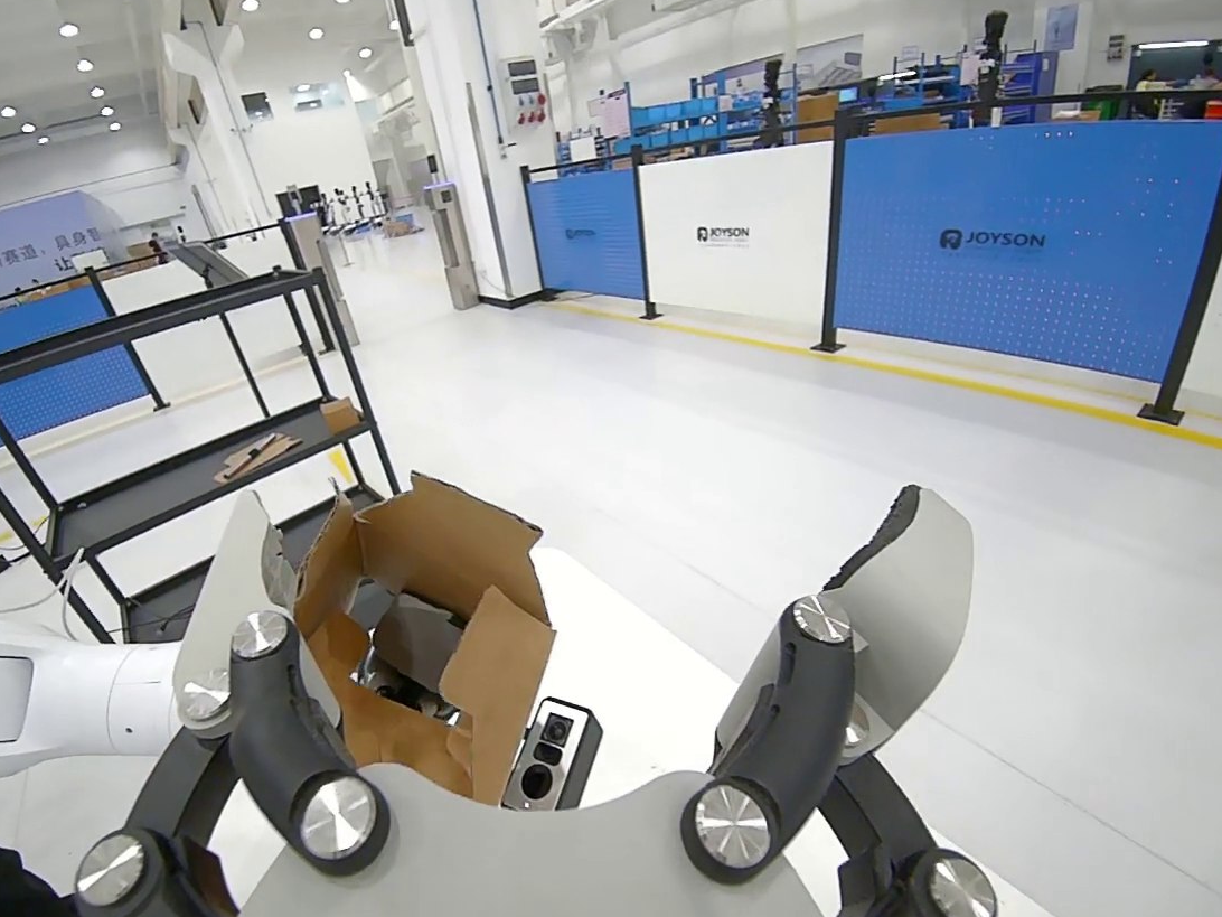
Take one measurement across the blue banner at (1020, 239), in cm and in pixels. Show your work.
Real span ≈ 87.3 cm
Endpoints: (1001, 352), (1040, 125)
Apparent span = √((1040 − 1001)² + (352 − 125)²) = 230 px
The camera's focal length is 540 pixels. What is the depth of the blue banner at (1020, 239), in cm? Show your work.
Depth = focal length × real span / apparent span = 540 × 87.3 / 230 = 205.0 cm
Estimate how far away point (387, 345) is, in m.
4.22
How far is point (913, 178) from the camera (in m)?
2.21
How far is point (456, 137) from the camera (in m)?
3.99
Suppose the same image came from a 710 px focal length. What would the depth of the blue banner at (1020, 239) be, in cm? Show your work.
Depth = focal length × real span / apparent span = 710 × 87.3 / 230 = 269.5 cm
